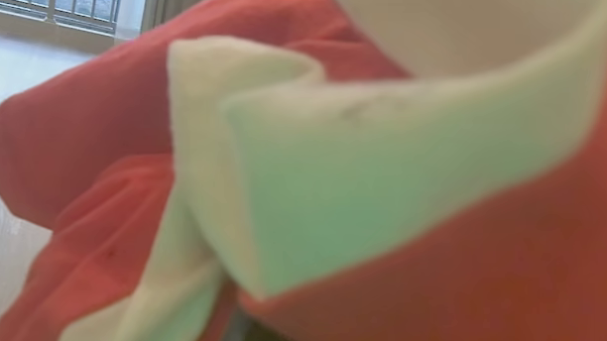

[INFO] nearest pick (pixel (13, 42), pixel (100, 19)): pixel (13, 42)
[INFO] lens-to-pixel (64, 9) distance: 3.3 meters
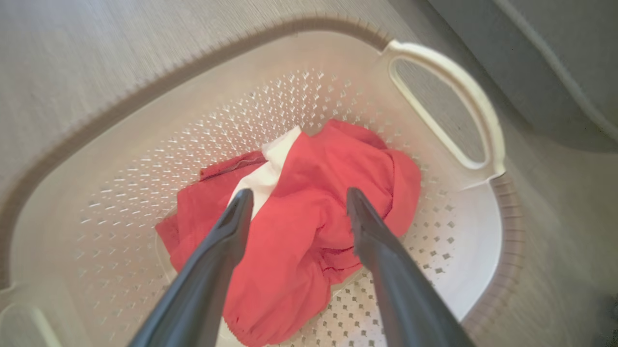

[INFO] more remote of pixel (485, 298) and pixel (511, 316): pixel (511, 316)
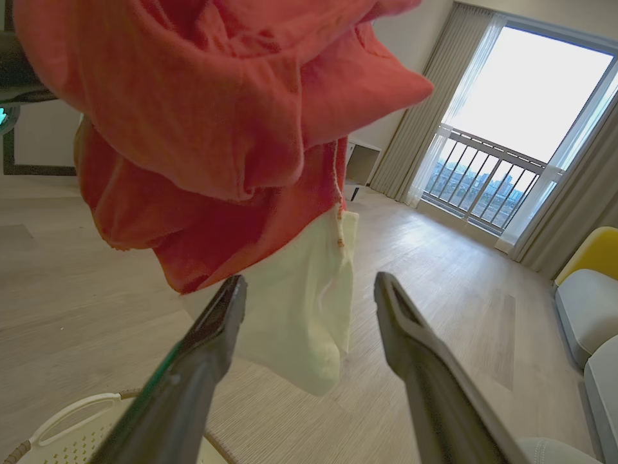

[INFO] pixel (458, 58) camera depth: 3.1 meters
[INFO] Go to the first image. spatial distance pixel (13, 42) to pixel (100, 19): 0.7 meters
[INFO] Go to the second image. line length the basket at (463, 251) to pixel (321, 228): 0.1 meters
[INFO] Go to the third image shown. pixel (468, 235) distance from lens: 3.3 meters
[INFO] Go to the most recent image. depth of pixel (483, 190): 3.3 meters
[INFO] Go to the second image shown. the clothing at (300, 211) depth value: 0.2 meters
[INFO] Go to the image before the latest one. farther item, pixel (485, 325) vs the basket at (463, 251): the basket at (463, 251)
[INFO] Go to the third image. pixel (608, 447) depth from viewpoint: 0.9 meters
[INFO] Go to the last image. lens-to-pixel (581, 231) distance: 2.8 meters
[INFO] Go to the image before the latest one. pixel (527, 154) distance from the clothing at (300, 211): 0.4 meters
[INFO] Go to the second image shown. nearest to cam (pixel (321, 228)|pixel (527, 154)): pixel (321, 228)
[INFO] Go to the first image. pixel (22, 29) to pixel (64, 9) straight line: 0.3 meters
